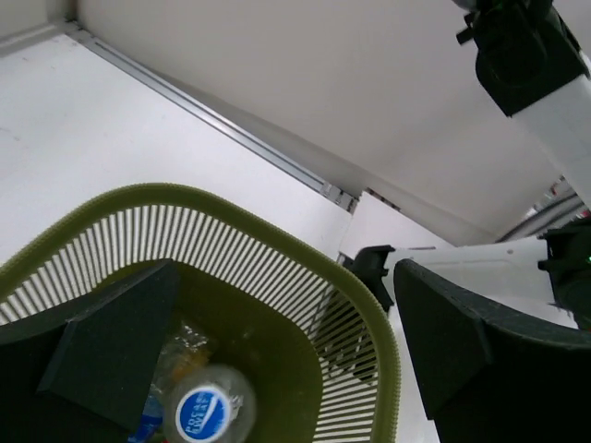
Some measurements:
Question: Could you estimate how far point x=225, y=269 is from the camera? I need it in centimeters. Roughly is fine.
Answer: The camera is 34 cm from point x=225, y=269.

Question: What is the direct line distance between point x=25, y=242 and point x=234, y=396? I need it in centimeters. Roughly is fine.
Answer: Estimated: 35 cm.

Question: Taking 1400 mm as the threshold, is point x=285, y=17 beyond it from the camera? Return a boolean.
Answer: False

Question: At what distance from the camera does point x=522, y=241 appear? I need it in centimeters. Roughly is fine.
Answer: Depth: 41 cm.

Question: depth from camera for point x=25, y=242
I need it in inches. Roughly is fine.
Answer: The depth is 19 in.

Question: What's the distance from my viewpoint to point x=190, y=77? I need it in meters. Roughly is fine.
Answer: I'd estimate 0.78 m.

